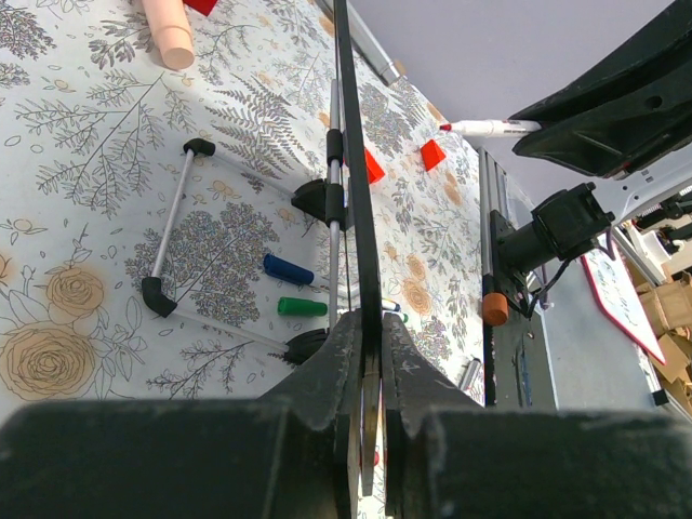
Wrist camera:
- In a straight line, how far is the white marker located at (471,129) from the fingertips?
a) 147 mm b) 284 mm c) 549 mm
- a
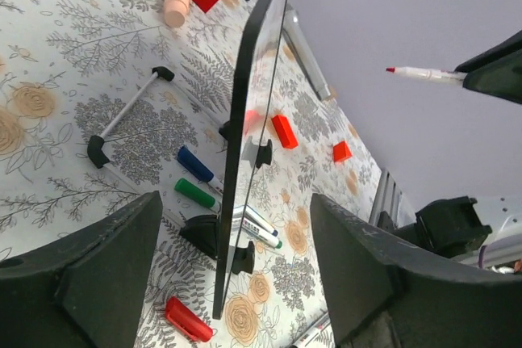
- In a straight line, how far is the green pen from the fingertips?
a) 572 mm b) 310 mm c) 168 mm
- c
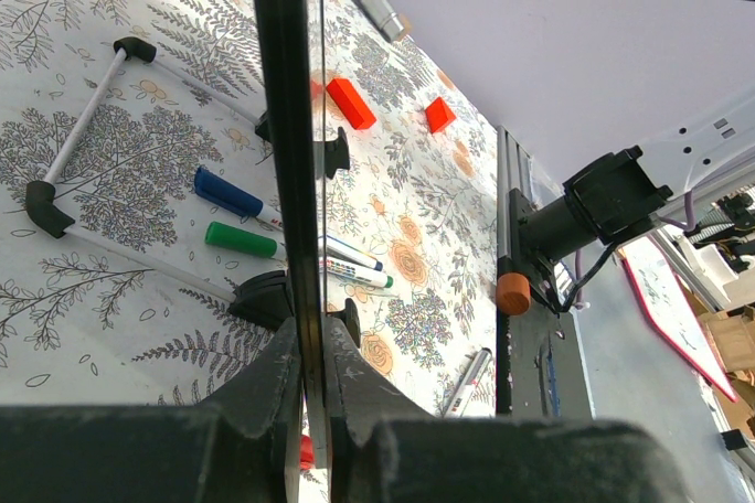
- In a straight line, how far is the green marker from the fingertips?
a) 121 mm b) 29 mm c) 59 mm
- a
